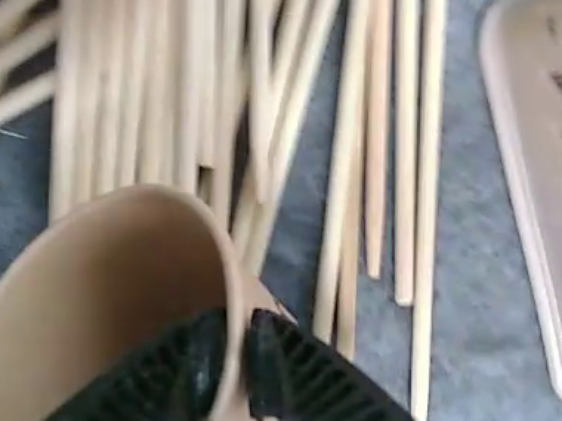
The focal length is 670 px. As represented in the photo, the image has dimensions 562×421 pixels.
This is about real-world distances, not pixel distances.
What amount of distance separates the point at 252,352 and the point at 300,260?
8.3 cm

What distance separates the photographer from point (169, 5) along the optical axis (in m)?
0.178

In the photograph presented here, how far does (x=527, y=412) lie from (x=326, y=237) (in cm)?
9.1

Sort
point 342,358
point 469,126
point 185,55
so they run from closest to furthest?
point 342,358, point 185,55, point 469,126

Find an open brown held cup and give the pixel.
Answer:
[85, 309]

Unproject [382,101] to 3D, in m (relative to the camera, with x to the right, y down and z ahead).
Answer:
(0.029, -0.032, 0.192)

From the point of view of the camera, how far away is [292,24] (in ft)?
0.600

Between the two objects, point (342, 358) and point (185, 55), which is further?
point (185, 55)

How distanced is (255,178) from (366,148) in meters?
0.034

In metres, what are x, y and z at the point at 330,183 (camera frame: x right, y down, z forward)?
(0.015, -0.008, 0.196)

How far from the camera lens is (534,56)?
17.6 centimetres

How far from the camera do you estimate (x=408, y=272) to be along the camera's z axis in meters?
0.201

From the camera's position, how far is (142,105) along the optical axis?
18.2 cm

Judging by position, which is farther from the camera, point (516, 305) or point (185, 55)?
point (516, 305)

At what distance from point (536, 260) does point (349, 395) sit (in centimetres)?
12.6

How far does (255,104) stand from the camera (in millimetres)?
186

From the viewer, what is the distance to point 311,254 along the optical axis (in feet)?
0.652

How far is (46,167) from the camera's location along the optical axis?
18.2 cm
